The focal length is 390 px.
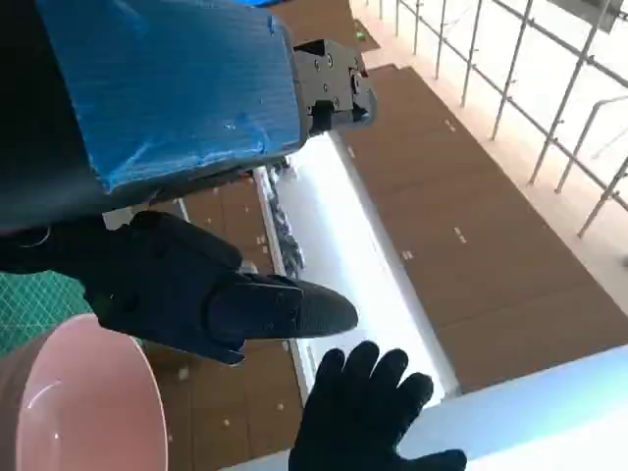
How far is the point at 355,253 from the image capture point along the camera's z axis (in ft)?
8.820

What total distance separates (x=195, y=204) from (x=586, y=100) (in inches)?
102.93

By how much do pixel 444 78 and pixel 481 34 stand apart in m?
0.593

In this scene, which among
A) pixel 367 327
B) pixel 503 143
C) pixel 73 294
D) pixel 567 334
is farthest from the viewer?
pixel 503 143

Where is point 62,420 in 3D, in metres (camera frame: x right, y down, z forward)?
(-0.210, 0.153, 0.320)

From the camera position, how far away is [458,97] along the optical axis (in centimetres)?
354.1

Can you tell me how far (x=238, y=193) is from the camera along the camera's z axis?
274.8cm

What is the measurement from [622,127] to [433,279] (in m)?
1.435

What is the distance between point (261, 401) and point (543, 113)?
2.679m

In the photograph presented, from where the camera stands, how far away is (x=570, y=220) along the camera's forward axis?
99.44 inches

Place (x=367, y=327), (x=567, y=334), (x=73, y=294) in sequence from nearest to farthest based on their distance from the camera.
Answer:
(x=73, y=294) < (x=567, y=334) < (x=367, y=327)

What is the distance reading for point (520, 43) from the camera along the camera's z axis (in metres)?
2.784

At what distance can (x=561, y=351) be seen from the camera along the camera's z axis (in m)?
1.683

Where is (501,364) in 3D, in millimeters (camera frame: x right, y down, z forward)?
(841, 565, 1700)

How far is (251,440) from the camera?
5.584 feet

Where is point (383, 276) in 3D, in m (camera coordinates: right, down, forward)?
(0.426, 0.234, 2.341)

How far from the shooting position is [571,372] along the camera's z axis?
3.275 ft

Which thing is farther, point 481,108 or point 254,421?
point 481,108

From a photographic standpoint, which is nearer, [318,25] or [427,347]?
[427,347]

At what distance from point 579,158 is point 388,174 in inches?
49.74

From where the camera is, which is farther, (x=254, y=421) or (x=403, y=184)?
(x=403, y=184)

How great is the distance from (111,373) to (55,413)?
0.053 meters

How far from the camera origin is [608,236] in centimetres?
237.6
